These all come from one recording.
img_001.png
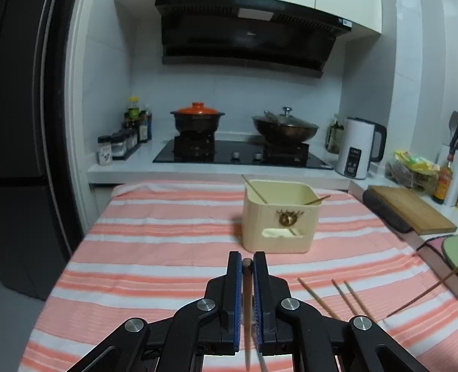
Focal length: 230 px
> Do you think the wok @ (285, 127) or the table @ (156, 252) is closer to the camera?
table
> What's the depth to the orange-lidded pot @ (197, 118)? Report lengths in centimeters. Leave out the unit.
87.6
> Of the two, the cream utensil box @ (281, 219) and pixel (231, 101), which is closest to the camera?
cream utensil box @ (281, 219)
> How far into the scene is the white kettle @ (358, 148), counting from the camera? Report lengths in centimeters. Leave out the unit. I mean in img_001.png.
74.4
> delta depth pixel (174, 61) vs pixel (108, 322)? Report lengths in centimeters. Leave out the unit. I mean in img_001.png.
79.0
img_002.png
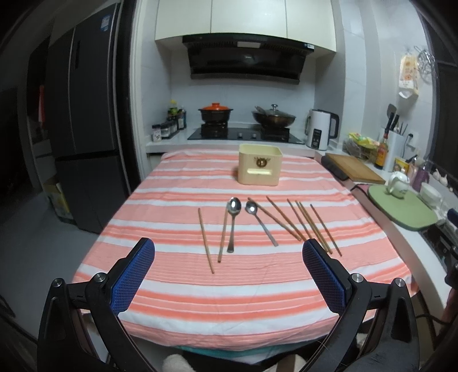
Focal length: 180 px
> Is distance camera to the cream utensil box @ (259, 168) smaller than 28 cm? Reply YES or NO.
NO
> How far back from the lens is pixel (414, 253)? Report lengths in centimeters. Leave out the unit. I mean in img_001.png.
42.6
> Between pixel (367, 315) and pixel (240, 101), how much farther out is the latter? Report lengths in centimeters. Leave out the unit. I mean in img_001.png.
88.3
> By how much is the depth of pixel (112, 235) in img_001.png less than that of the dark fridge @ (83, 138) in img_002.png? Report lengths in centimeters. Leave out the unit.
32.8
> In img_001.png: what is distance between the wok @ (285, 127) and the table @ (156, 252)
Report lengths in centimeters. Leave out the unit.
66.0
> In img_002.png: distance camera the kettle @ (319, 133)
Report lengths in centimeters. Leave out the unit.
83.4
